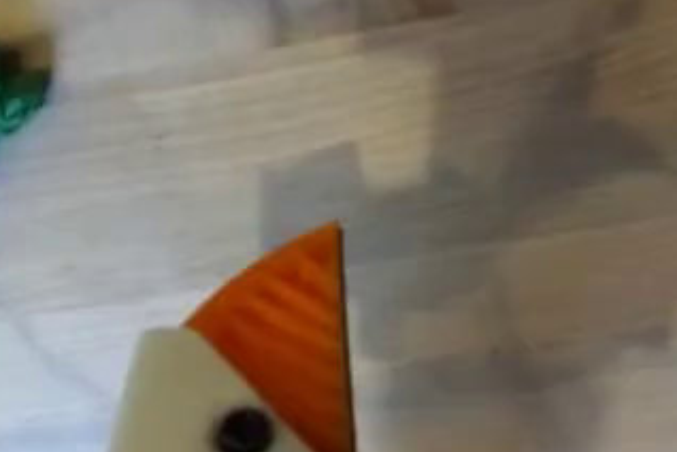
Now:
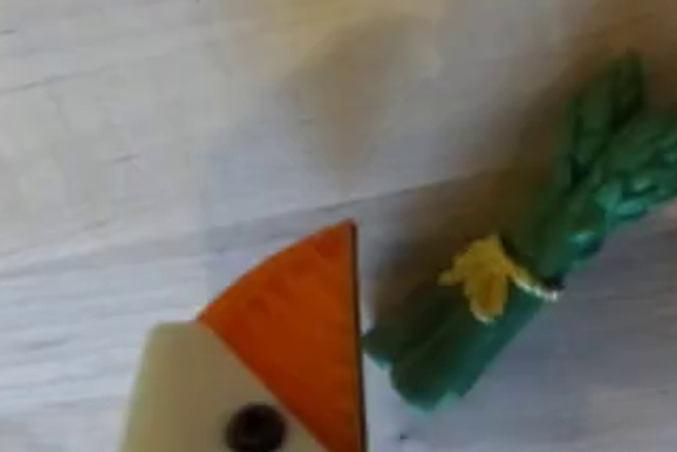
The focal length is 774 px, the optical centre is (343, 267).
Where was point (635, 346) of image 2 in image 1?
[45, 257]
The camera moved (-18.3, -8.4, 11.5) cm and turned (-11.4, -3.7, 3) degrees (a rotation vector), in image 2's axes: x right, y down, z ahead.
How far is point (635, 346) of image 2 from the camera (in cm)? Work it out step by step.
In image 1: (45, 257)
Lens distortion: small
Corrected for the turn = (45, 257) rotated by (11.4, 3.7, -3) degrees = (92, 117)
Disparity in x = 92 − 635 = -543 px
Pixels from centre = 92 − 343 = -251 px
Depth = (focal length × move right − pixels from centre × move ahead) ÷ disparity = (774 × (-18.3) − (-251) × 11.5) ÷ (-543) = (-14164.2 − (-2886.5)) ÷ (-543) = -11277.7 ÷ (-543) = 20.8 cm
